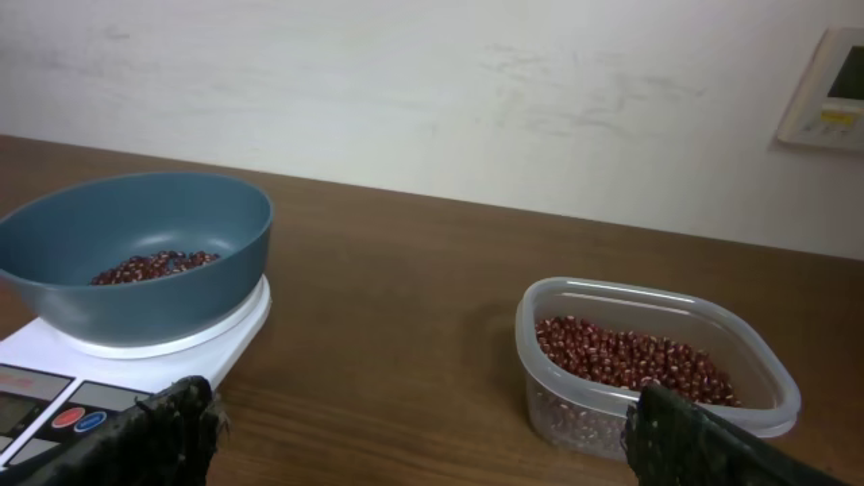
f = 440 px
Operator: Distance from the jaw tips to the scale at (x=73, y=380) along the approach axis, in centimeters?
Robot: Roughly 14.3 centimeters.
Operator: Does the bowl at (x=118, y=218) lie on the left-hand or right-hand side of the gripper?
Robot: Left.
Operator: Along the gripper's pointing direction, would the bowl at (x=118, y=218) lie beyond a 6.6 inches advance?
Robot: Yes.
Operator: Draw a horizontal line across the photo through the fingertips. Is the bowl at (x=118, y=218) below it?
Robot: No.
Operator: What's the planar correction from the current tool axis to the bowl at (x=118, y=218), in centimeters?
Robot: Left by 25.5 centimeters / down by 5.8 centimeters.
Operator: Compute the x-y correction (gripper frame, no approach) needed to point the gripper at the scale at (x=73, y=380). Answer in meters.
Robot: Left by 0.228 meters / down by 0.125 meters.
